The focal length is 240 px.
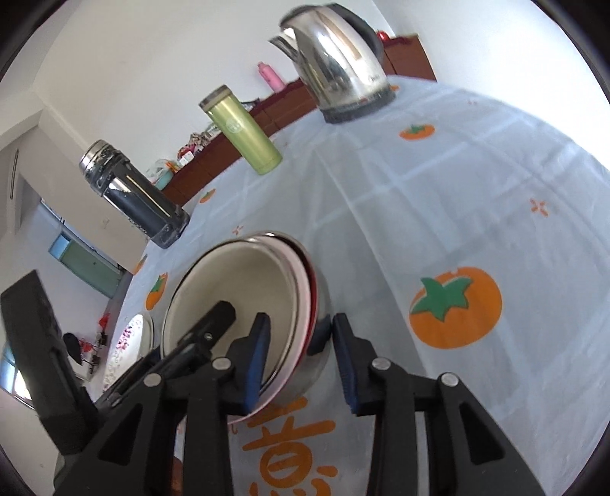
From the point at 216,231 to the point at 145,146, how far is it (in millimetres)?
2678

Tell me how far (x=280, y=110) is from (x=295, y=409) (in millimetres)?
2138

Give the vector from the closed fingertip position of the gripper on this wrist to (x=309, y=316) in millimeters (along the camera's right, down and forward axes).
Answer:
(4, -12, -28)

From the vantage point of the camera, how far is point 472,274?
12.2cm

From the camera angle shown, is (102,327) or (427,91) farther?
(102,327)

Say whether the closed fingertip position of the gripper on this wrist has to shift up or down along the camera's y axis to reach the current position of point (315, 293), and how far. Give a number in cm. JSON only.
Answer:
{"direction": "up", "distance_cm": 2.1}

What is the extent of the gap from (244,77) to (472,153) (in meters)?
2.39

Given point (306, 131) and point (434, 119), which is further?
point (306, 131)

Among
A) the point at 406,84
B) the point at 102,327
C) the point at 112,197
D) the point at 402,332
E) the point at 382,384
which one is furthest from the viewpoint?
the point at 102,327

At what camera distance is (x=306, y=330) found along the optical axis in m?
0.10

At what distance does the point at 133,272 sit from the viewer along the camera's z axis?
3479 mm

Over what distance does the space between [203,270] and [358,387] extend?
0.13 metres

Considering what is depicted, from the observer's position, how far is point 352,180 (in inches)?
9.76

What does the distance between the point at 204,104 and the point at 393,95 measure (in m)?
0.34

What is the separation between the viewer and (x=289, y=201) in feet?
0.98

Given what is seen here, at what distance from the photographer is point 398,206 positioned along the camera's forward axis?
0.19 metres

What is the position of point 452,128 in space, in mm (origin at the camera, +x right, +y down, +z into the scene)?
(189, -163, 205)

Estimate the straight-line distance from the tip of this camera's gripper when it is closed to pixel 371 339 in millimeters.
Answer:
49

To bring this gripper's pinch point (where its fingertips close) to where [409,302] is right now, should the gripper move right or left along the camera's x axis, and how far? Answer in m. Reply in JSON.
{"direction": "right", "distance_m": 0.071}

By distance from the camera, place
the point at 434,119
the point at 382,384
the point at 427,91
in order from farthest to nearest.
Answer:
1. the point at 427,91
2. the point at 434,119
3. the point at 382,384

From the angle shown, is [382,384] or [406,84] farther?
[406,84]

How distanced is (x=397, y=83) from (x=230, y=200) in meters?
0.46

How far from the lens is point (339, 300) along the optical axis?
0.17 meters

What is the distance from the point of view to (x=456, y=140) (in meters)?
0.19

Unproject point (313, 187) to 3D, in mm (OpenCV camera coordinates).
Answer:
(19, -94, 286)

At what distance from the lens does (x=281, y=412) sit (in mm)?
141

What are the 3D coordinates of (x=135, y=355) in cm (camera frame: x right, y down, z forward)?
(-26.9, 15.6, 29.3)
